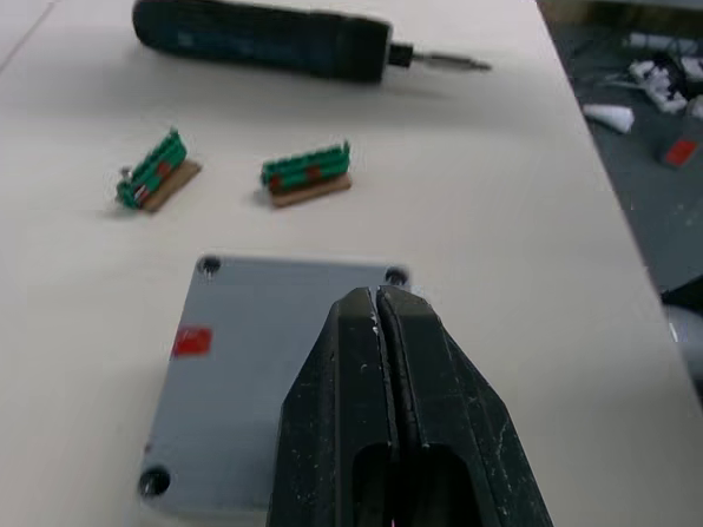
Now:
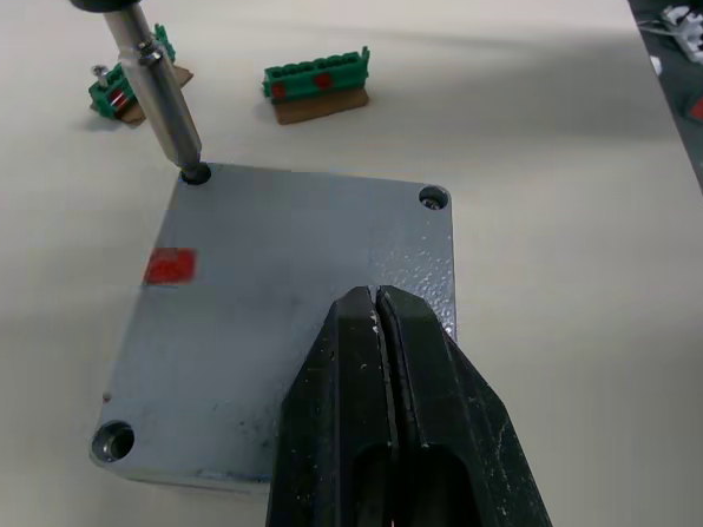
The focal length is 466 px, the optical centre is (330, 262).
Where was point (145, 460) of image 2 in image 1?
[179, 495]
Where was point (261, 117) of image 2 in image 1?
[259, 202]
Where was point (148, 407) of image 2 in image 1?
[182, 449]
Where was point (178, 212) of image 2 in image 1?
[199, 297]
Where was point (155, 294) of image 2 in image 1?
[181, 364]
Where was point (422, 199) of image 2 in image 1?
[389, 276]
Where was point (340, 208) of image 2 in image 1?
[324, 288]
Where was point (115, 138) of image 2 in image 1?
[138, 226]
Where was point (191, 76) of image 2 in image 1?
[200, 168]
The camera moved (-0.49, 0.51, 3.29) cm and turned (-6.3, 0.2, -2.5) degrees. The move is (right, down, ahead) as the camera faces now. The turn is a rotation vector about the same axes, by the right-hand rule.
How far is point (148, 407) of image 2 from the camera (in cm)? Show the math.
In image 1: (182, 449)
Lens distortion: small
Without the rotation = (182, 449) rotated by (6.3, -0.2, 2.5) degrees = (179, 386)
Parallax in x = 179 - 148 = 31 px
Pixels from centre = 179 - 330 = -151 px
Depth = (focal length * move right - pixels from centre * move ahead) / parallax = (466 * (-0.49) - (-151) * 3.29) / 31 = (-228.34 - (-496.79)) / 31 = 268.45 / 31 = 8.7 cm
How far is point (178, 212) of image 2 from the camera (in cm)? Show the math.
In image 1: (199, 297)
Lens distortion: small
Without the rotation = (199, 297) rotated by (6.3, -0.2, 2.5) degrees = (197, 240)
Parallax in y = 240 - 212 = 28 px
Pixels from centre = 240 - 262 = -22 px
Depth = (focal length * move down - pixels from centre * move ahead) / parallax = (466 * 0.51 - (-22) * 3.29) / 28 = (237.66 - (-72.38)) / 28 = 310.04 / 28 = 11.1 cm
